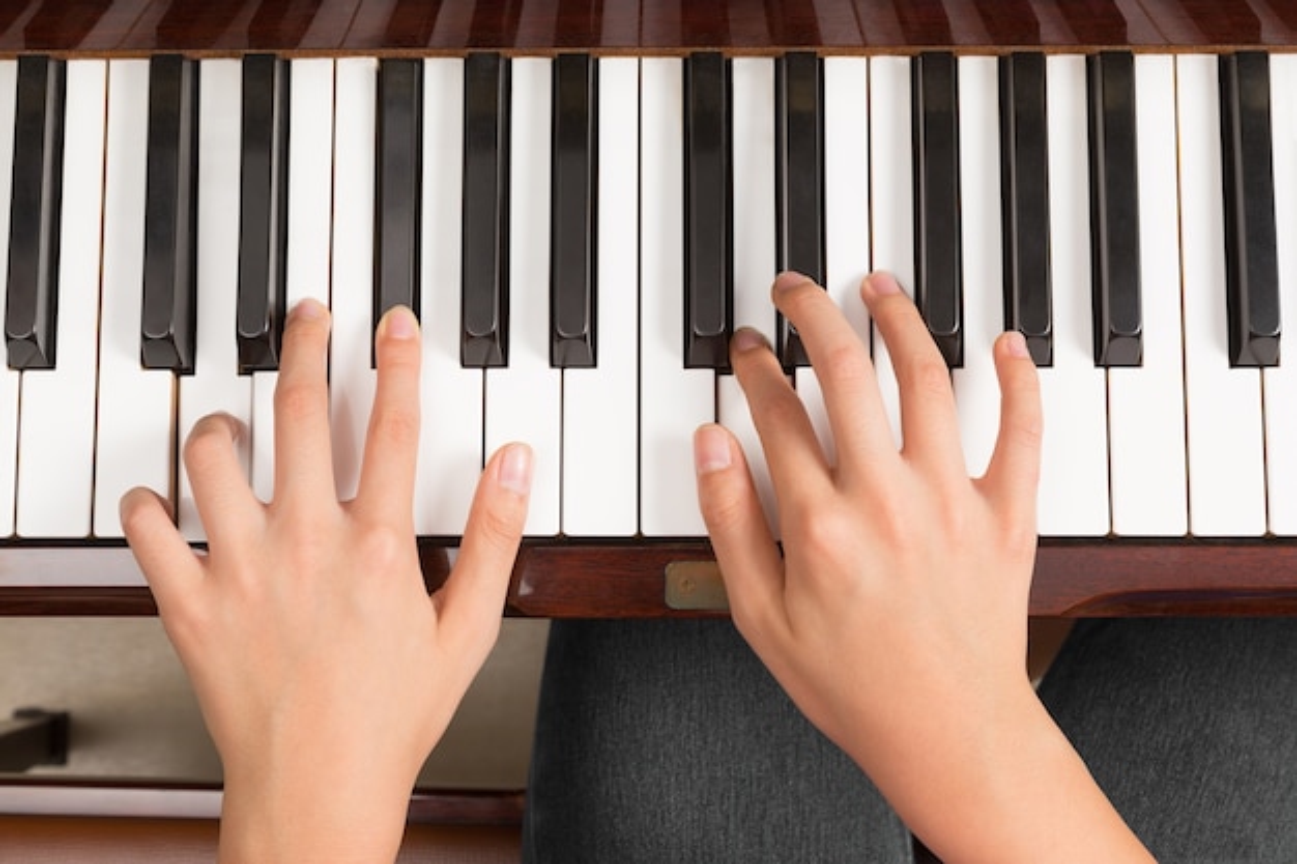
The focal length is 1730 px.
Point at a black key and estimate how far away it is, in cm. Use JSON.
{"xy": [170, 216], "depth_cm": 53.1}
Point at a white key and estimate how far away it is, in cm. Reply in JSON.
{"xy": [1163, 357], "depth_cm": 53.0}
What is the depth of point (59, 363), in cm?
53.4
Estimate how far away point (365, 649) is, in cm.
51.0
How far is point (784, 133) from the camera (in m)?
0.533
